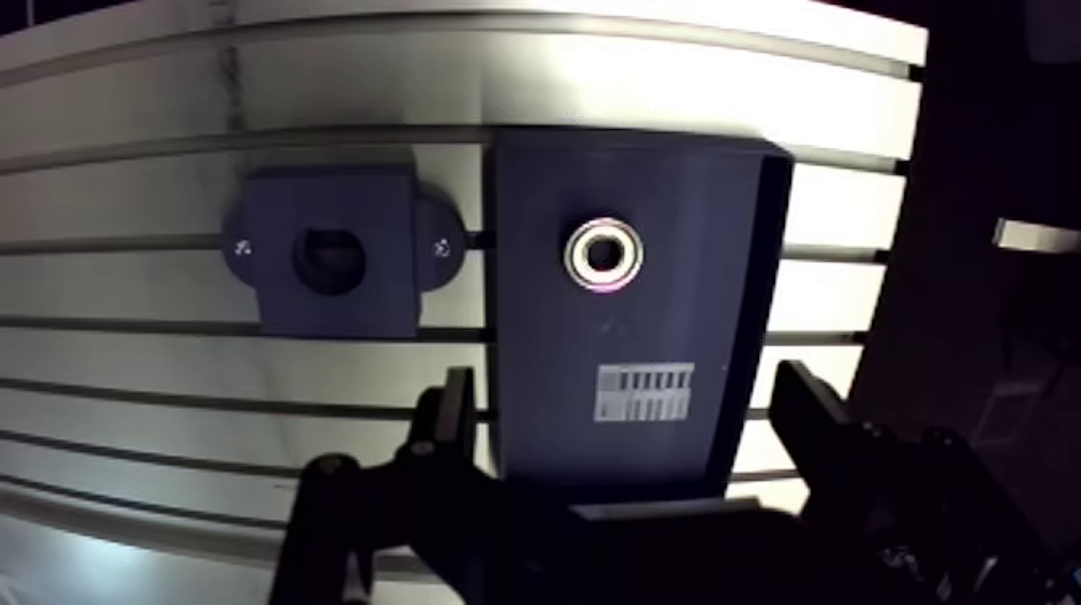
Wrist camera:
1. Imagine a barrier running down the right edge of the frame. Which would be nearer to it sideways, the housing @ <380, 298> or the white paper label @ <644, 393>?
The white paper label
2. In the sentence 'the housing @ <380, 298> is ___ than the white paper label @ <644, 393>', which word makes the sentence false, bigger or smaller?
Smaller
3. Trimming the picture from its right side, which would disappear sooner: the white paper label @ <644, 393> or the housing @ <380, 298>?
The white paper label
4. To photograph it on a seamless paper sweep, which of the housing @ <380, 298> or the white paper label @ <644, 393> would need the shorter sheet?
The white paper label
